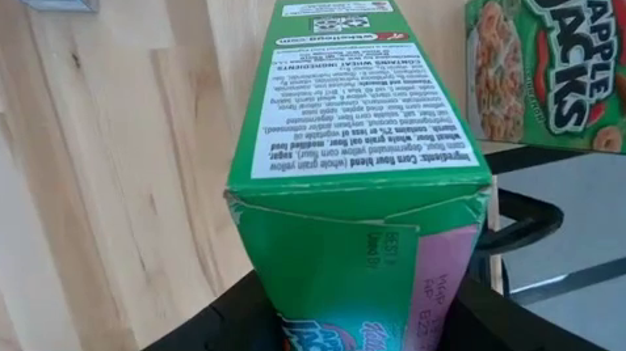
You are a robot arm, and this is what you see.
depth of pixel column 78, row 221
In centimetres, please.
Close to 33.7 centimetres.
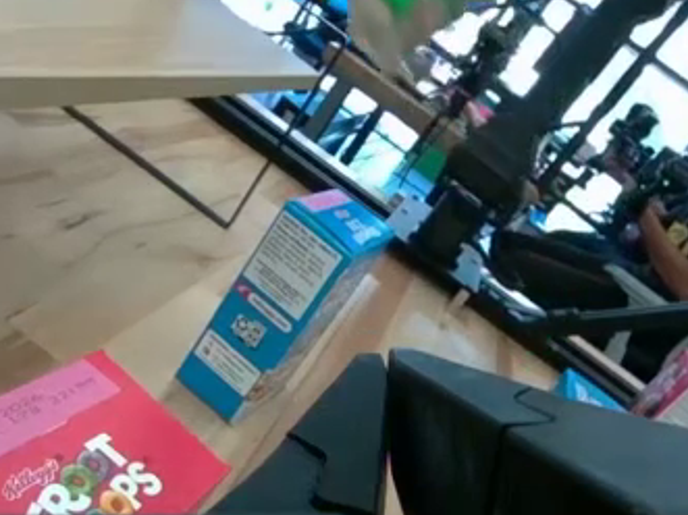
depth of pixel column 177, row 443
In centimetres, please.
Close to 14.8 centimetres.
